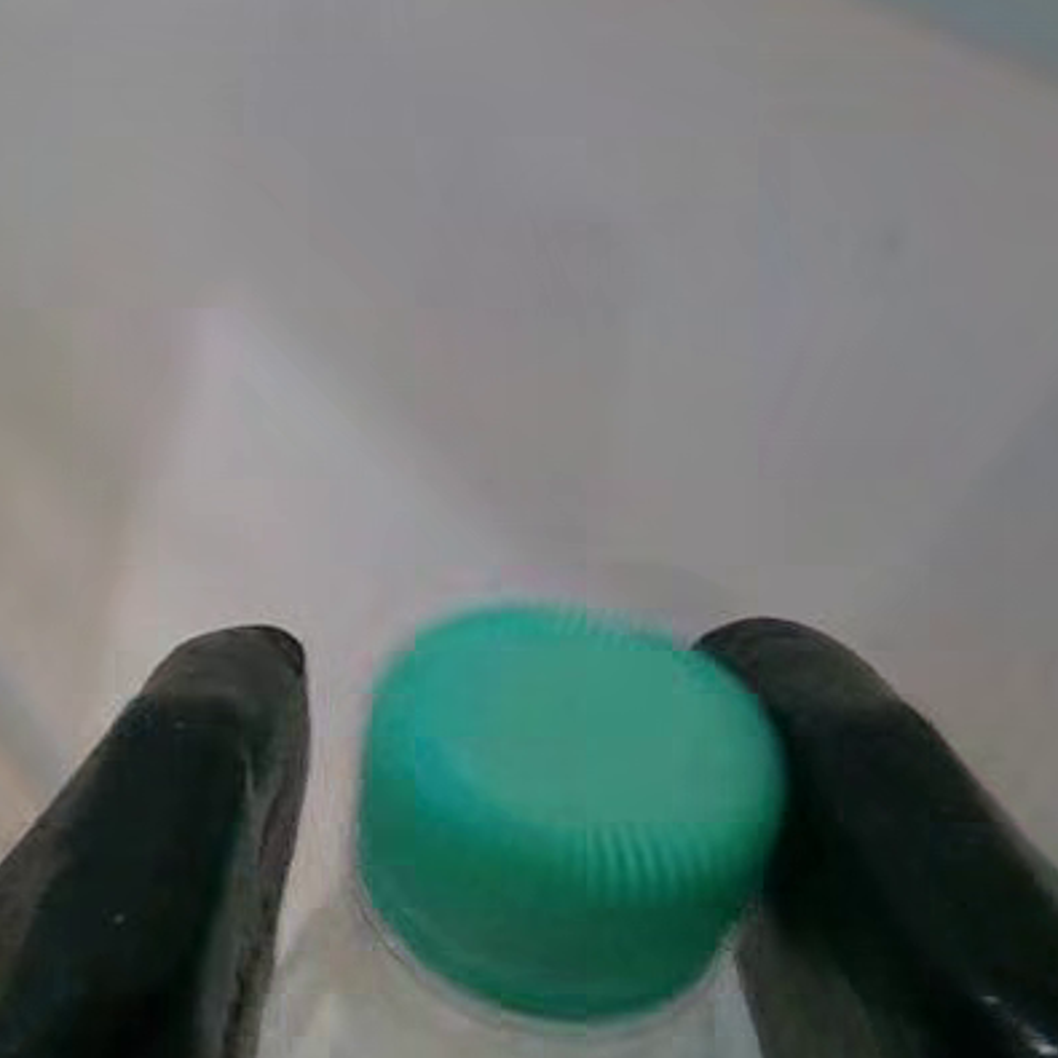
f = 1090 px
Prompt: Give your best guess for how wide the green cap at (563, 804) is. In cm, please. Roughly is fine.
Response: Around 3cm, I'd say.

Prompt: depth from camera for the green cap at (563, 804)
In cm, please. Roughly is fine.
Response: 7cm or so.

